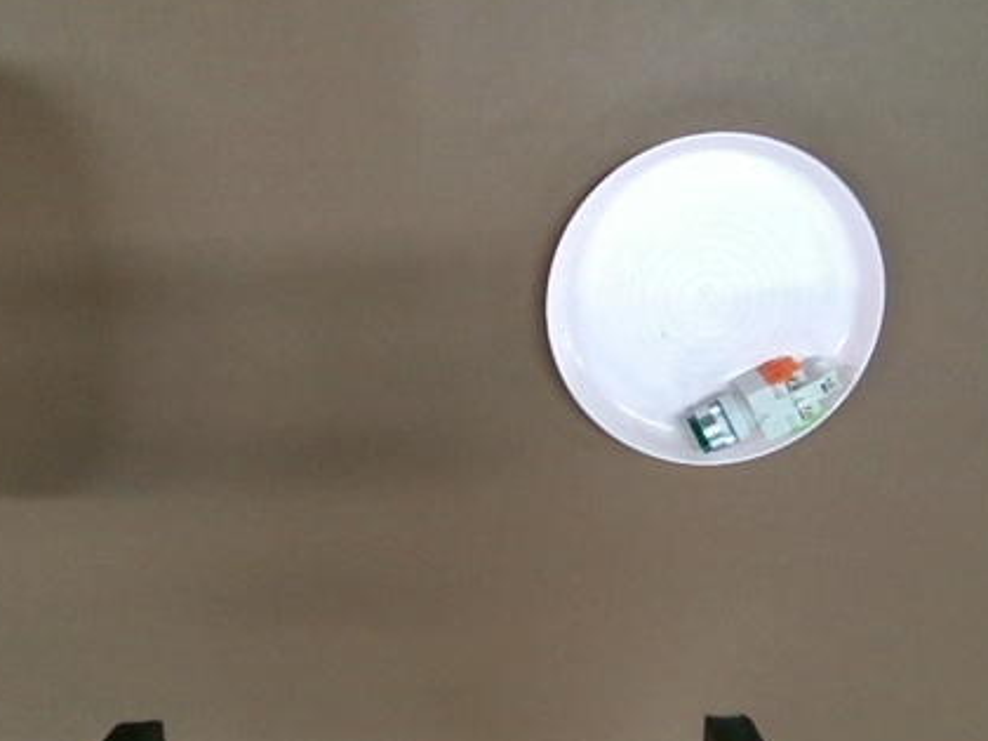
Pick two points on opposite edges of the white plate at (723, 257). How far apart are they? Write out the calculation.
Actual size: about 18.6 cm
Edge pixels: (639, 450), (792, 145)
Size in pixels = sqrt((792 - 639)^2 + (450 - 145)^2) = 341 px
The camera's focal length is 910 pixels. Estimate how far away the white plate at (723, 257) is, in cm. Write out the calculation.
Depth = focal length * actual size / size in pixels = 910 * 18.6 / 341 = 49.6 cm
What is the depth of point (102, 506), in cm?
56.5
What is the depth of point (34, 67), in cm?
49.4
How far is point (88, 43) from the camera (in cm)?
49.0
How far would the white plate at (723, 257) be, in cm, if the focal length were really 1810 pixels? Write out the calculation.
Depth = focal length * actual size / size in pixels = 1810 * 18.6 / 341 = 98.7 cm
